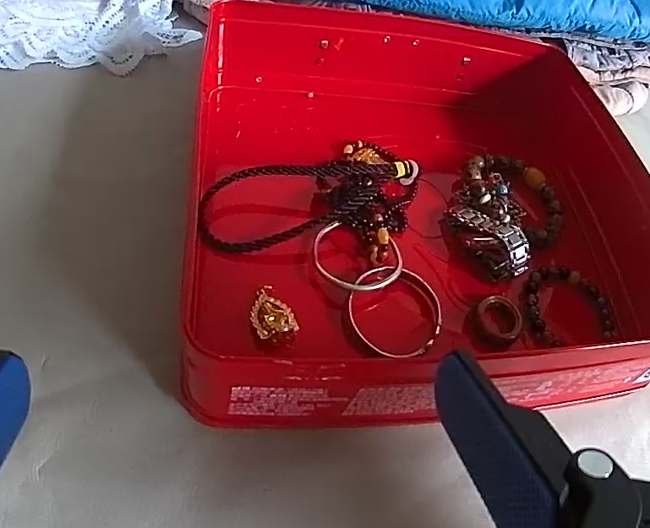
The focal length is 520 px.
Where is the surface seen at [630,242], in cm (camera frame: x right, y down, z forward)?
(18.4, -0.8, 27.2)

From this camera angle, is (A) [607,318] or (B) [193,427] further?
(A) [607,318]

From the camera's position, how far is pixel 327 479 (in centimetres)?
19.9

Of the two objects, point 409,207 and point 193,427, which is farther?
point 409,207

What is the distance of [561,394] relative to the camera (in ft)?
0.708

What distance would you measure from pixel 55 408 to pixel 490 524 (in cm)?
19.2

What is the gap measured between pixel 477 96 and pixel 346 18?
0.121 m

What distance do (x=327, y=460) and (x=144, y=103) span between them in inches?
9.48

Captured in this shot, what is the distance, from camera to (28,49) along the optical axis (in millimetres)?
299

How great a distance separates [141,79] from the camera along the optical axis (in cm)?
31.9

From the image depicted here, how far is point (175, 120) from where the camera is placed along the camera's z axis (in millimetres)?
302

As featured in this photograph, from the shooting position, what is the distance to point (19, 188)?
0.813 feet

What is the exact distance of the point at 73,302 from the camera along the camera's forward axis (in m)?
0.218

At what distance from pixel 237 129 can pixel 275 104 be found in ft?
0.125

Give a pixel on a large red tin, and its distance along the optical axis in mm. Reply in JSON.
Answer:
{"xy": [398, 398], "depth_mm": 188}

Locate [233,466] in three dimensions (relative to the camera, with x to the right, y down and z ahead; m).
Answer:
(-0.034, 0.082, 0.194)

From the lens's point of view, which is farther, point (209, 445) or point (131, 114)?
point (131, 114)

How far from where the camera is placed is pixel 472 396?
0.330 ft
